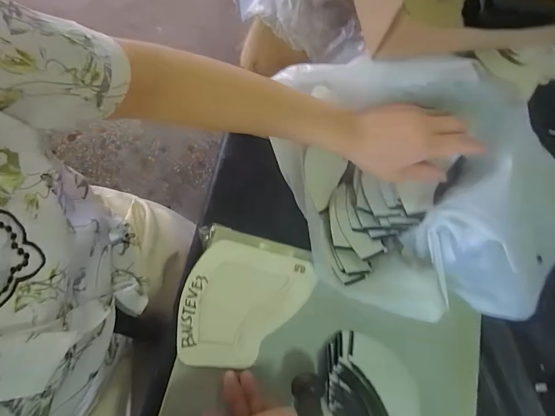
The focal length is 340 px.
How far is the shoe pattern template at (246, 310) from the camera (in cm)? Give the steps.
Edges: (180, 296), (310, 296)
Actual span ≈ 12.9 cm
Span in pixels = 310 - 180 = 130 px
Depth = focal length × actual span / span in pixels = 340 × 12.9 / 130 = 33.7 cm
